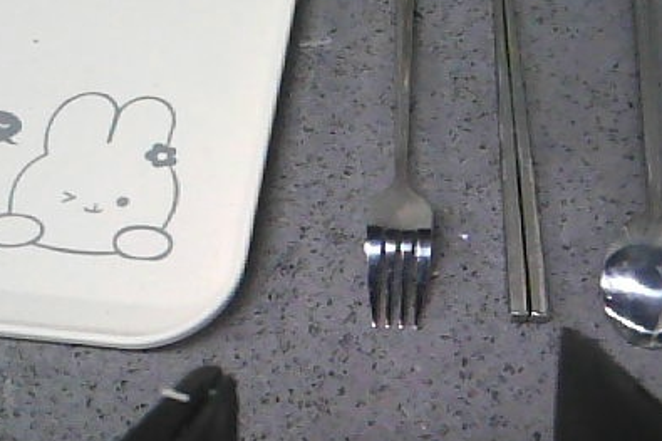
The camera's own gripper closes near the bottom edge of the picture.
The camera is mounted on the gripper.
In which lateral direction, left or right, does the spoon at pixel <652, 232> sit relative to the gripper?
right

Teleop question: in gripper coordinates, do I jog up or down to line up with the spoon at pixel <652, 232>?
down

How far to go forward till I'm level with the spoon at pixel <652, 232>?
189 mm

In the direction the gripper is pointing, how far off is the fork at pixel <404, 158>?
207 mm

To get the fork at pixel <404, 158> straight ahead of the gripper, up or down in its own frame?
down

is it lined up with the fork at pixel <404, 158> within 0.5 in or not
no

